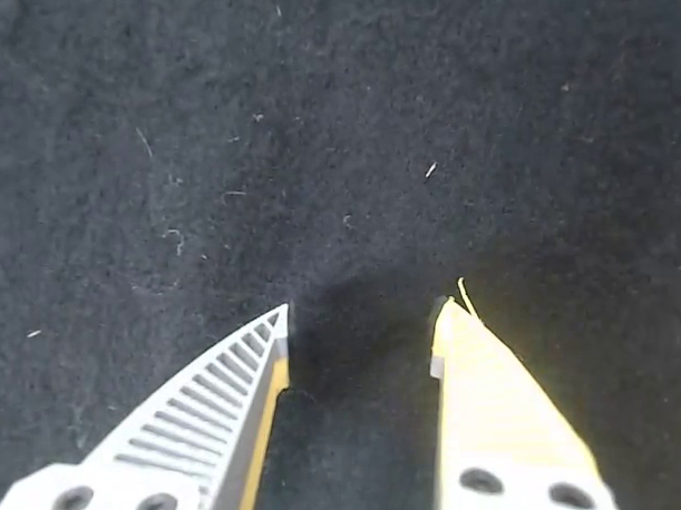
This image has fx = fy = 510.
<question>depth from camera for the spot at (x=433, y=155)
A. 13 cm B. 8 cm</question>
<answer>A</answer>
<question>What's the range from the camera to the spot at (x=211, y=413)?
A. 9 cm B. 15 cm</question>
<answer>A</answer>
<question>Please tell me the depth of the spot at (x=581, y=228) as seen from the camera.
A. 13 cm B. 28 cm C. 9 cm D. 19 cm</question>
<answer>A</answer>
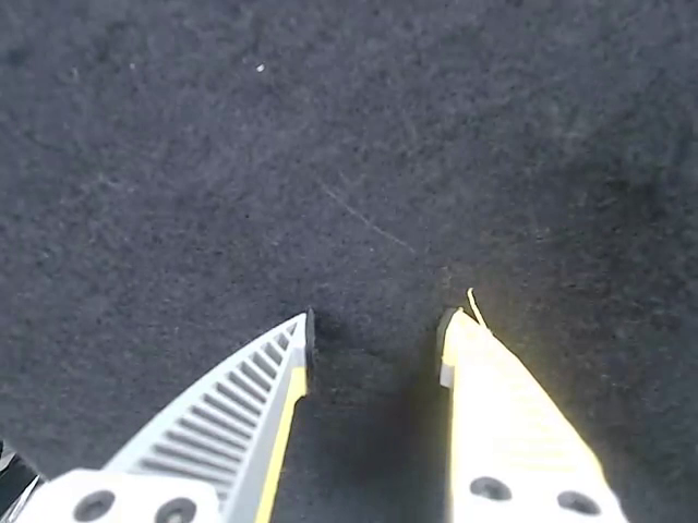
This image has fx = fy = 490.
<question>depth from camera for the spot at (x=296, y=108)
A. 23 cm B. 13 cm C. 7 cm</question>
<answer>B</answer>
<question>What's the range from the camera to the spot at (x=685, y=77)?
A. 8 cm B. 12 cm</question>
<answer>B</answer>
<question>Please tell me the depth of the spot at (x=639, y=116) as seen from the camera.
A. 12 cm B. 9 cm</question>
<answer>A</answer>
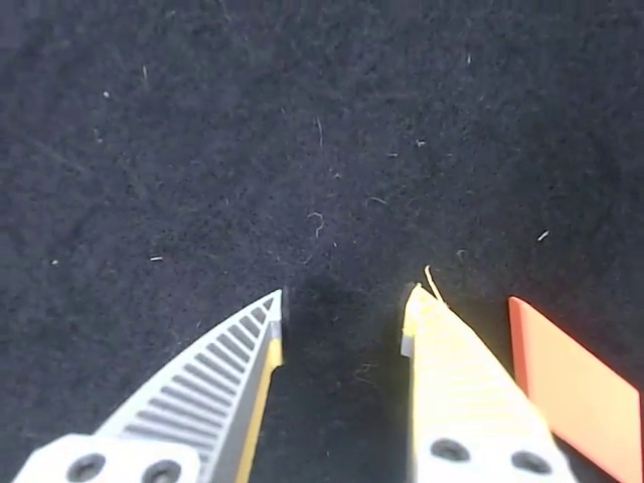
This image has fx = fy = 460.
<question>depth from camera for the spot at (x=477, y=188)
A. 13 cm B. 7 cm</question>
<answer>A</answer>
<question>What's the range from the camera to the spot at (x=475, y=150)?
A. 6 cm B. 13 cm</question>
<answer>B</answer>
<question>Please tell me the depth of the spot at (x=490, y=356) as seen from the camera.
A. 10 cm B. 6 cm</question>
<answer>A</answer>
